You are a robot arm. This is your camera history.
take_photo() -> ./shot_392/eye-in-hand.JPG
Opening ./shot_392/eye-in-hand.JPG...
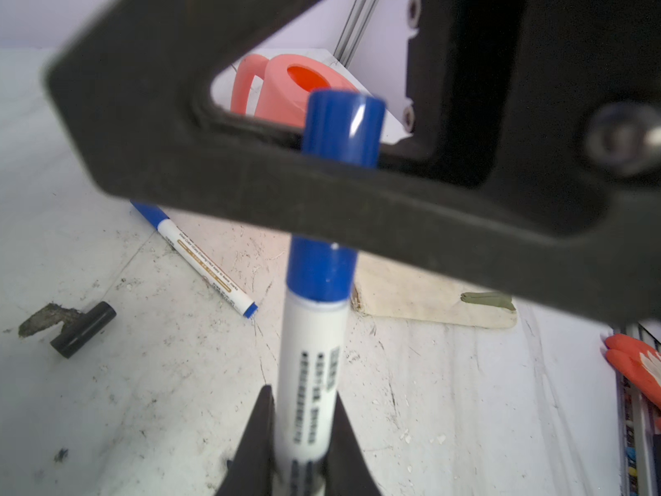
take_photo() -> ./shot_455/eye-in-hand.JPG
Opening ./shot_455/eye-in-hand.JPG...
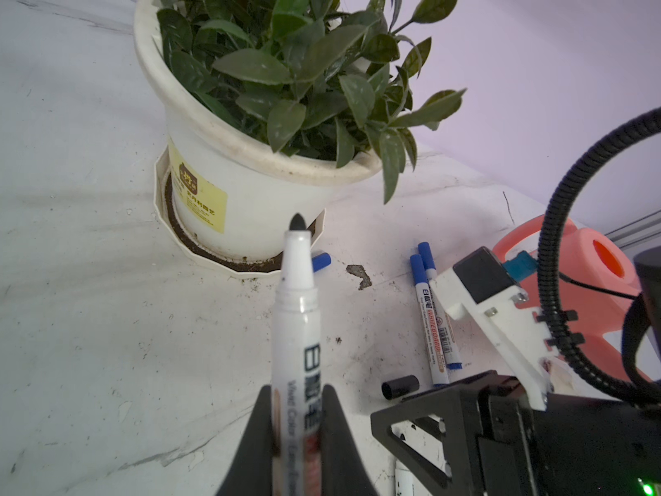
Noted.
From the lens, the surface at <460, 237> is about 42.3cm away.
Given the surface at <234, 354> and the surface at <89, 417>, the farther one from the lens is the surface at <234, 354>.
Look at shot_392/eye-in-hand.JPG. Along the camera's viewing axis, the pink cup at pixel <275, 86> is 19.8cm out.
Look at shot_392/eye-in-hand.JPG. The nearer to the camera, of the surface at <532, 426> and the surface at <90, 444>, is the surface at <90, 444>.
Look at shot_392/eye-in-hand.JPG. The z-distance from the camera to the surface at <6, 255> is 16.3cm.
